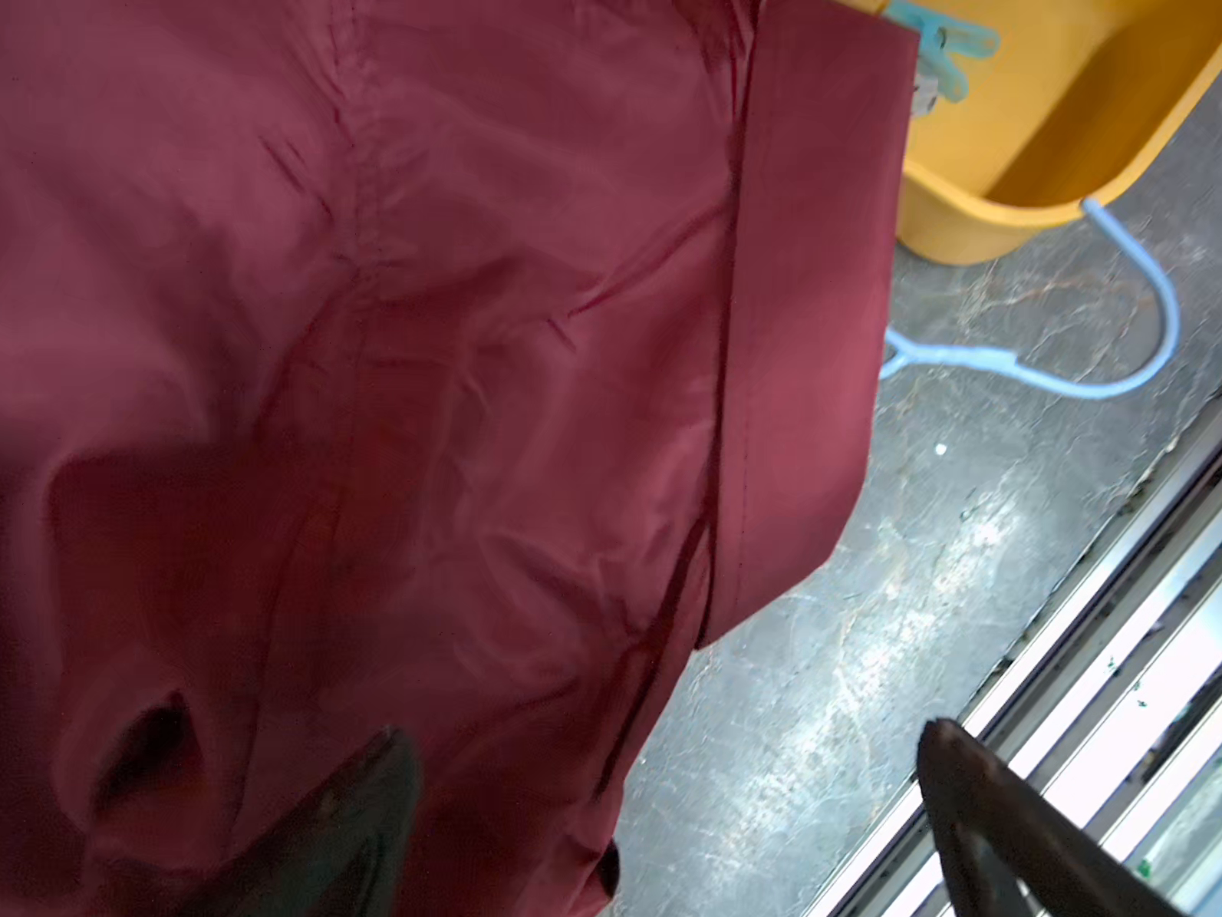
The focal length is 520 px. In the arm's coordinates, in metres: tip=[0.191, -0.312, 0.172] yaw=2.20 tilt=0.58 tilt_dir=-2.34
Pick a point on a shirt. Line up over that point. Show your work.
Shirt: pixel (415, 318)
Where the gripper would land: (684, 685)
Offset right in the picture ≈ -0.072 m
Offset up in the picture ≈ 0.090 m
Picture right, in the arm's axes = (cos(yaw), sin(yaw)) = (cos(2.20), sin(2.20)) = (-0.589, 0.808)
Picture up, in the arm's axes = (-sin(yaw), cos(yaw)) = (-0.808, -0.589)
Move = offset right × picture right + offset up × picture up = -0.072 × (-0.589, 0.808) + 0.090 × (-0.808, -0.589) = (-0.030, -0.111) m
Goal = tip + move = (0.191, -0.312) + (-0.030, -0.111) = (0.161, -0.423) m
Length of the move = √((-0.030)² + (-0.111)²) = 0.115 m
Already lined up (within 0.02 m)? 0.115 ≥ 0.02, so no
